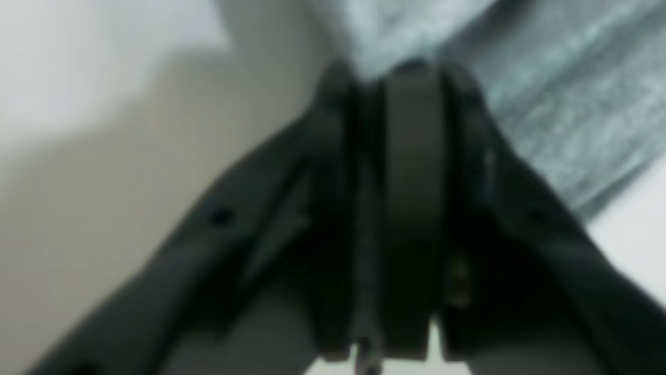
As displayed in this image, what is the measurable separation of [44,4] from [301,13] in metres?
0.047

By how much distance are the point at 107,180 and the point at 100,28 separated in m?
0.028

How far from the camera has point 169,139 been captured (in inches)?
5.11

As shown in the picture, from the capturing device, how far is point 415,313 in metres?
0.096

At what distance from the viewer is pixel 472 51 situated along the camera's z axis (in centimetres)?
12.0

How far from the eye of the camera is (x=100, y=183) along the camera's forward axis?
5.11 inches

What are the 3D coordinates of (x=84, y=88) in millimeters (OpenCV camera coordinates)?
(-45, -18, 130)

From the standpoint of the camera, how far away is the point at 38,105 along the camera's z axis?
0.130 m

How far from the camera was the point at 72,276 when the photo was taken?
13.0cm

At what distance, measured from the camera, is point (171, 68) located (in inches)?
5.10

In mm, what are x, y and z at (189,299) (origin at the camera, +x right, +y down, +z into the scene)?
(-15, 11, 74)

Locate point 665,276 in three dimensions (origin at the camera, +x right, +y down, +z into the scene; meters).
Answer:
(0.064, 0.017, 0.129)

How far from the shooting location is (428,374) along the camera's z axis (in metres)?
0.130

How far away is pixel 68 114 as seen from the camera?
0.130m

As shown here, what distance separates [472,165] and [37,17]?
0.281ft
